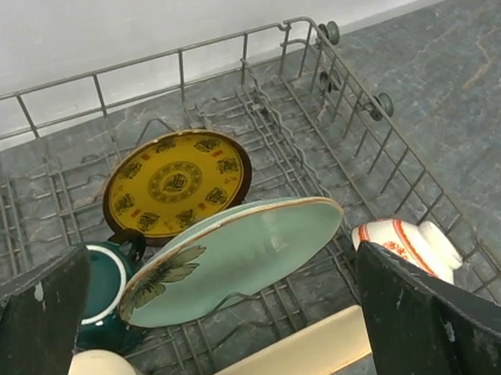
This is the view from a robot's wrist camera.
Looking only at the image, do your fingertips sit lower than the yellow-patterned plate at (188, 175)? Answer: yes
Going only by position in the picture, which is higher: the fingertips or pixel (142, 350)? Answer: the fingertips
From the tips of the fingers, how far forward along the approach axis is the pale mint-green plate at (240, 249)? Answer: 5.4 in
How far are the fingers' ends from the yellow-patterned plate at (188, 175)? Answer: 12.5 in
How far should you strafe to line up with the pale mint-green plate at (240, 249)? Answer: right: 0.5 in
